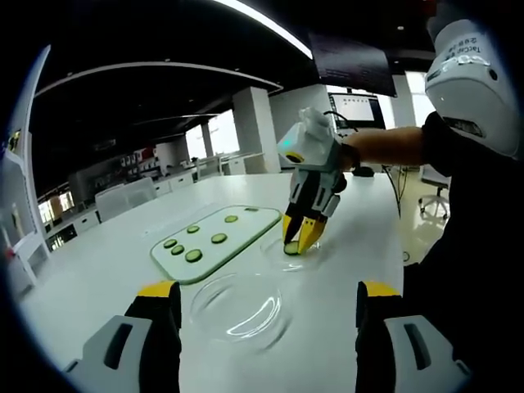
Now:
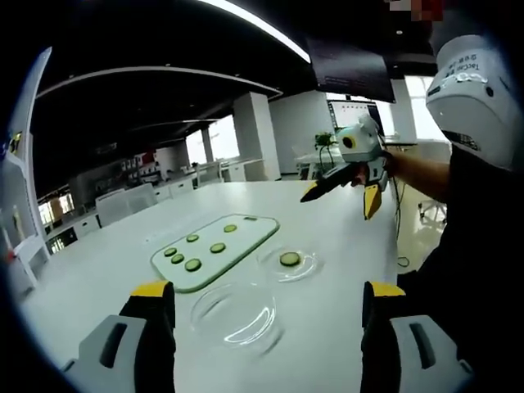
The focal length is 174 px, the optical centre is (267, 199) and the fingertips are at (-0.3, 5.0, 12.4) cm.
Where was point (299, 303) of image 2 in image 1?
[305, 293]
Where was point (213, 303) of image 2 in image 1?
[214, 294]
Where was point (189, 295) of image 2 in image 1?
[190, 287]
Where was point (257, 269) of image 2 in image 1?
[260, 259]
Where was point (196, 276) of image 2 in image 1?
[197, 267]
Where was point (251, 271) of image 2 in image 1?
[254, 261]
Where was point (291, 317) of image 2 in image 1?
[296, 308]
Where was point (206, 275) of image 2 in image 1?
[207, 266]
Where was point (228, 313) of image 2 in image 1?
[230, 305]
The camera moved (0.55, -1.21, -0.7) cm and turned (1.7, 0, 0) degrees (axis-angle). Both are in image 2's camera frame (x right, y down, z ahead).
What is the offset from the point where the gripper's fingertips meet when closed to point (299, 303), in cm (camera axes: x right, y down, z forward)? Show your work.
In image 1: (305, 293)
Lens distortion: too large to triangulate
Depth by eye ≈ 18.8 cm
Right of the camera ≈ 4.0 cm
Down from the camera ≈ 13.0 cm
Offset = (right, down, depth) - fingertips = (4.0, 13.0, 18.8) - (-0.3, 5.0, 12.4) = (4.3, 8.0, 6.4) cm
Would closing now pinch that exact spot? no
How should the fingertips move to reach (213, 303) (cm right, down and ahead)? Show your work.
In image 1: (214, 294)
Lens distortion: too large to triangulate
Depth by eye ≈ 20.4 cm
Right of the camera ≈ -7.7 cm
Down from the camera ≈ 14.6 cm
Offset = (right, down, depth) - fingertips = (-7.7, 14.6, 20.4) - (-0.3, 5.0, 12.4) = (-7.4, 9.6, 8.0) cm
Would closing now pinch that exact spot? no
